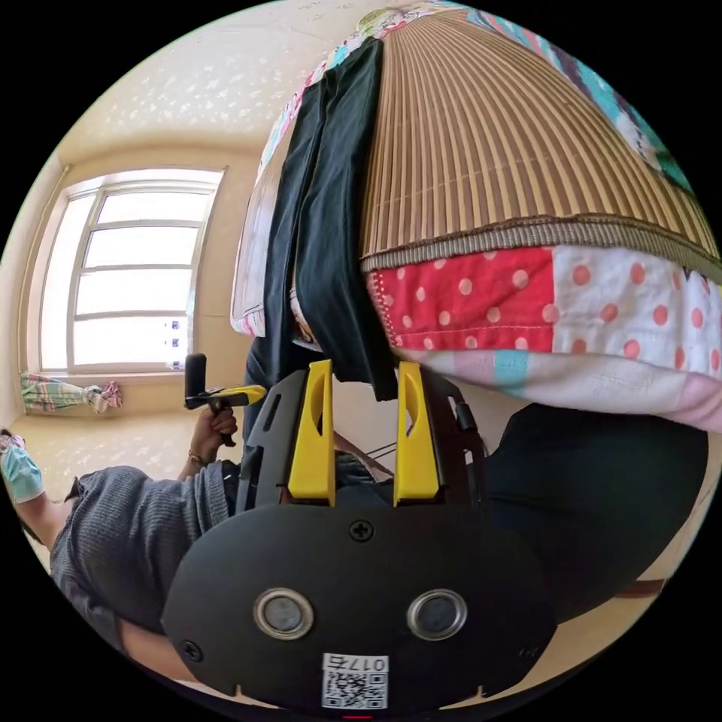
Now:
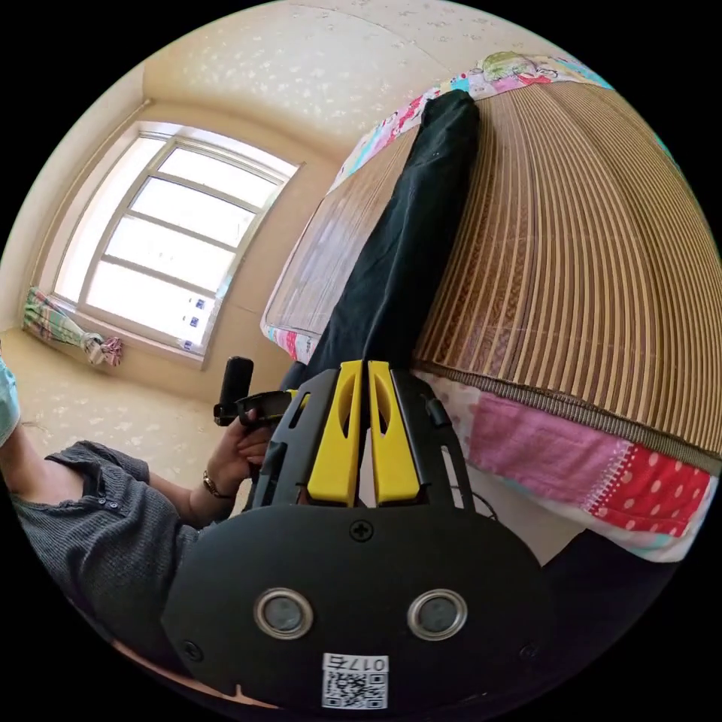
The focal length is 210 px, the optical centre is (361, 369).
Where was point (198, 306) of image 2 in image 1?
[174, 327]
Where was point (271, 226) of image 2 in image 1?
[215, 234]
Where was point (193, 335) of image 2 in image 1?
[178, 354]
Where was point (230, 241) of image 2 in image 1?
[183, 260]
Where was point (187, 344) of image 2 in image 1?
[175, 365]
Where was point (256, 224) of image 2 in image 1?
[202, 236]
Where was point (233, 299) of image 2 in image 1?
[202, 311]
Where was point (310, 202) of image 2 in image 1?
[244, 199]
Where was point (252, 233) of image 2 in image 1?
[200, 246]
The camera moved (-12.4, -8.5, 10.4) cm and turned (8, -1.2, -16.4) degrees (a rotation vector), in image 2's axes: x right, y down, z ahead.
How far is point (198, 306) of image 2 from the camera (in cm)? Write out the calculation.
Match in image 1: (174, 327)
Lens distortion: too large to triangulate
Depth ≈ 129.7 cm
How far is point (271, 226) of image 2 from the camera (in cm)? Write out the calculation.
Match in image 1: (215, 234)
Lens distortion: too large to triangulate
Depth ≈ 130.8 cm
